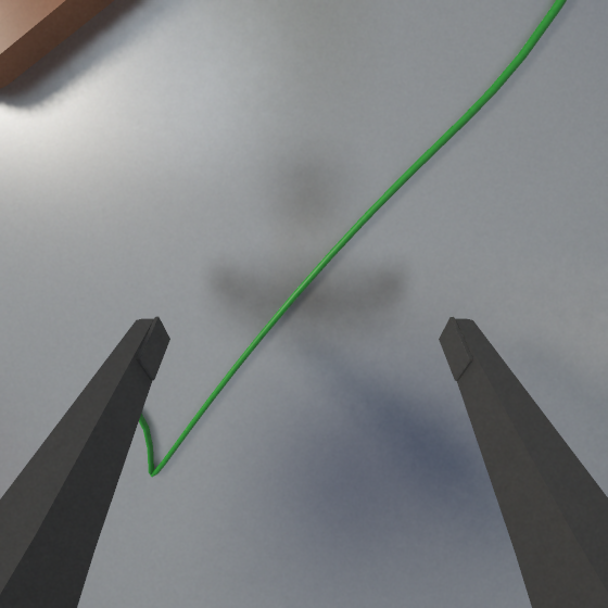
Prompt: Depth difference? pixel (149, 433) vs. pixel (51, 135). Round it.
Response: Approx. 5 cm.

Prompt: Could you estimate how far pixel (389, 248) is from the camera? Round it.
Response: Approx. 13 cm.

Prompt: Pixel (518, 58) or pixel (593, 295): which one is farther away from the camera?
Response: Pixel (593, 295).

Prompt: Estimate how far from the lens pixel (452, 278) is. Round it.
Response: Approx. 14 cm.

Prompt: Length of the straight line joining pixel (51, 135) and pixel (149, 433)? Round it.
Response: Approx. 15 cm.

